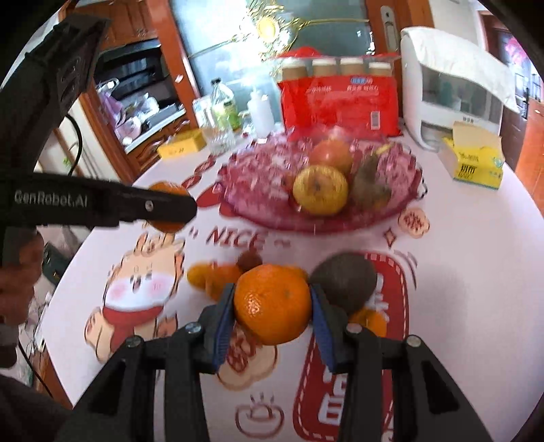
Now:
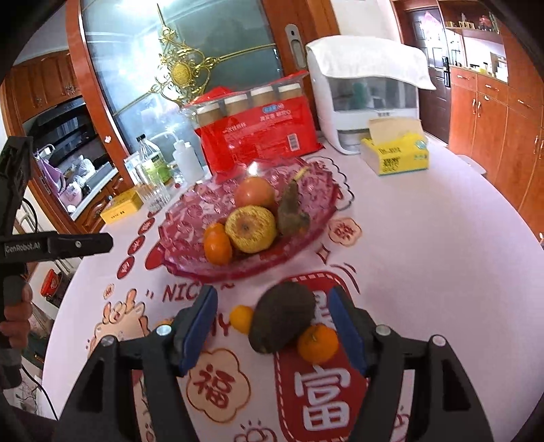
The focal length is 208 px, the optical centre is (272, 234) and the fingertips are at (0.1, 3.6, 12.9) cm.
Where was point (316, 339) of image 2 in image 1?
[368, 322]
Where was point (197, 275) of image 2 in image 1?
[254, 221]
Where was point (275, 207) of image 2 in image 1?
[350, 176]
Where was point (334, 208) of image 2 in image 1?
[414, 193]
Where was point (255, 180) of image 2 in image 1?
[335, 143]
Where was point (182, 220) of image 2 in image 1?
[248, 165]
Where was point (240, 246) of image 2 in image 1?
[306, 205]
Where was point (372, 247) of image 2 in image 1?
[436, 245]
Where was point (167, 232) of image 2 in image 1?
[230, 173]
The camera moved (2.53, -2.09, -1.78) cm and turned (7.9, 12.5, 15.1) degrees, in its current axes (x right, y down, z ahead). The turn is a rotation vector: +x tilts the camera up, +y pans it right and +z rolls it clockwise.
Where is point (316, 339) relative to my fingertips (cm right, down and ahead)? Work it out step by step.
Match in image 1: (368, 322)
Lens distortion: too large to triangulate
Depth by eye ≈ 16.8 cm
Right of the camera ≈ 4.0 cm
Down from the camera ≈ 9.5 cm
From the fingertips = (right, down, depth) − fingertips = (4.0, 9.5, 16.8) − (0.1, 3.6, 12.9) = (3.9, 5.9, 3.9) cm
Between the fingers? no
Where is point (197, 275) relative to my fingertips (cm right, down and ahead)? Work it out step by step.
Match in image 1: (254, 221)
Lens distortion: too large to triangulate
Depth by eye ≈ 21.0 cm
Right of the camera ≈ -8.0 cm
Down from the camera ≈ 4.5 cm
From the fingertips = (right, down, depth) − fingertips = (-8.0, 4.5, 21.0) − (0.1, 3.6, 12.9) = (-8.1, 0.9, 8.1) cm
Between the fingers? no
